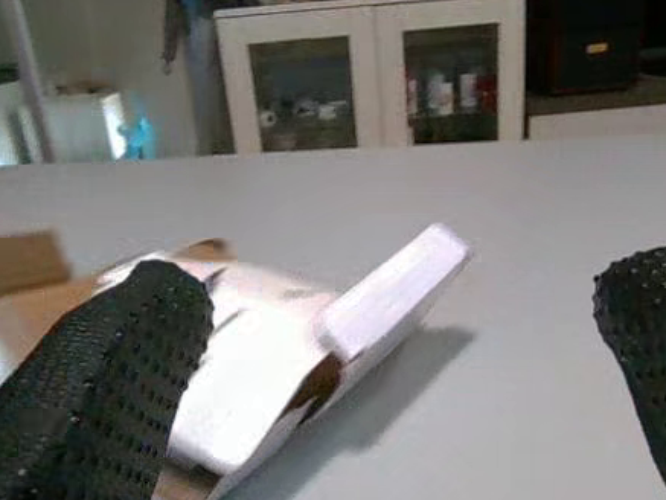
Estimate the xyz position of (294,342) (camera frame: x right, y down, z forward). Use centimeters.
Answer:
(-1.5, 3.5, 23.8)

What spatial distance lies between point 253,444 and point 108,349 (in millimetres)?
147

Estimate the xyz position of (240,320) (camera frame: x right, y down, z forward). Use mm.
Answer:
(-37, 28, 247)

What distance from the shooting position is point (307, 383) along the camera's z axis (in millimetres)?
226

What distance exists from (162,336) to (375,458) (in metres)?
0.165

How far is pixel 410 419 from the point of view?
0.249 meters

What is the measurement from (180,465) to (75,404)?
0.168 meters

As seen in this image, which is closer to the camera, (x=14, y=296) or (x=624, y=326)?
(x=624, y=326)

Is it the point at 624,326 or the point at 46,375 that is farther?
the point at 624,326

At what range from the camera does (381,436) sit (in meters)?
0.242

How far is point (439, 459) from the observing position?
22.7 centimetres

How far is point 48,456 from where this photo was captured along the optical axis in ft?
0.201

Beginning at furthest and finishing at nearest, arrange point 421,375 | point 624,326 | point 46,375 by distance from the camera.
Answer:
point 421,375 → point 624,326 → point 46,375

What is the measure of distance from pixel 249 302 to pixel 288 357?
0.119 feet

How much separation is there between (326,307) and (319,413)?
0.153 feet

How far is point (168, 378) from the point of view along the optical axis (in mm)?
86

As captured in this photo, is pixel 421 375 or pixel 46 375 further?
pixel 421 375

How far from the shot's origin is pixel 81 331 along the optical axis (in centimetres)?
7.6

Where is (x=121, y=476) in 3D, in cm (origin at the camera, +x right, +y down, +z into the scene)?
(-2.5, 2.6, 7.4)

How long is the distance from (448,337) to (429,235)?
0.177ft

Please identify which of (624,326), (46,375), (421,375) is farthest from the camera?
(421,375)

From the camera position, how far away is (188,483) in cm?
21.6

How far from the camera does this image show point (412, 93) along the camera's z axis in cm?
142.9
